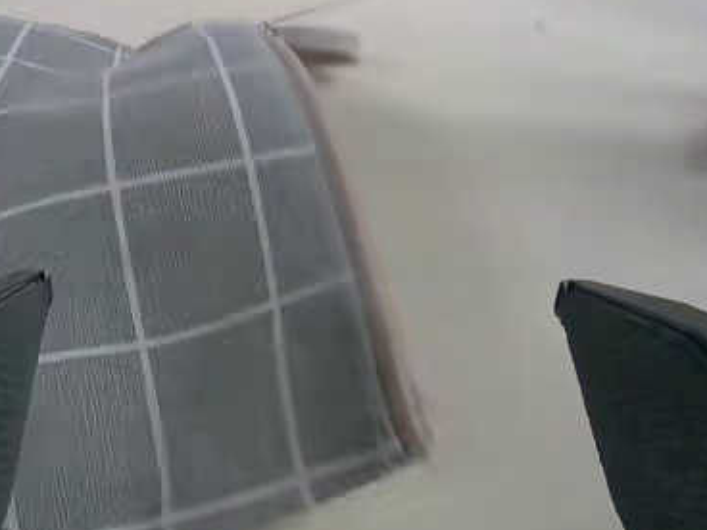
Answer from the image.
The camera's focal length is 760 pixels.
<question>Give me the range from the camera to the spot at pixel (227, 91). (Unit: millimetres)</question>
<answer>193 millimetres</answer>
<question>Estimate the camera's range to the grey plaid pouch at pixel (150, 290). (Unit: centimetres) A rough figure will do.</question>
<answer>16 centimetres</answer>
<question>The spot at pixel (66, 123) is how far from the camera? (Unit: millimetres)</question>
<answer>190 millimetres</answer>
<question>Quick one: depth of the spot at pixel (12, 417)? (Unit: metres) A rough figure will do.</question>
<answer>0.08 metres</answer>
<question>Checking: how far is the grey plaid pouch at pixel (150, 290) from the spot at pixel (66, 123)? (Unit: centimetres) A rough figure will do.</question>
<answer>6 centimetres</answer>
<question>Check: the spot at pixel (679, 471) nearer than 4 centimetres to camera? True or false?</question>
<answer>false</answer>
